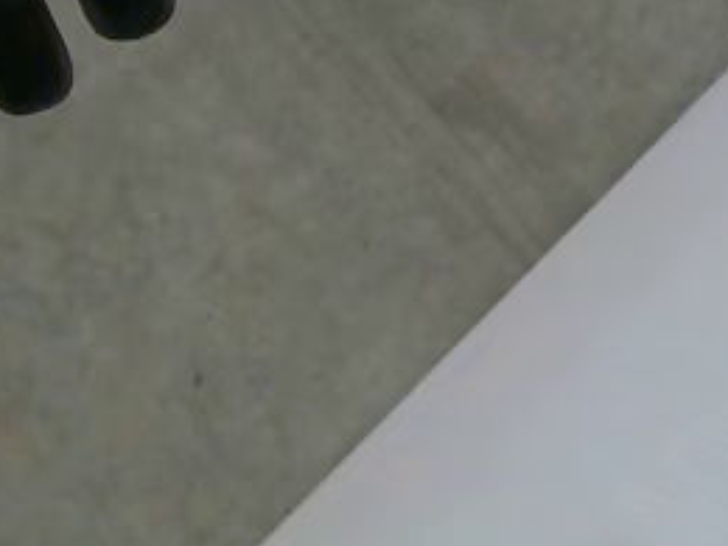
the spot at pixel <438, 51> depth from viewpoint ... 69.5 centimeters
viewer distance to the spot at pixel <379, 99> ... 68.8 centimeters
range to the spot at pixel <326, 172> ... 68.1 centimeters
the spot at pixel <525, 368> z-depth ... 57.6 centimeters
